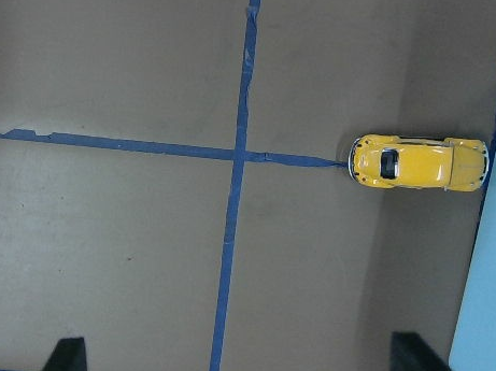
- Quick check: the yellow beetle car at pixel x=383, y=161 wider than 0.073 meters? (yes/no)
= No.
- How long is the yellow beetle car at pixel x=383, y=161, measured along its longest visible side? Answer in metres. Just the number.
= 0.122
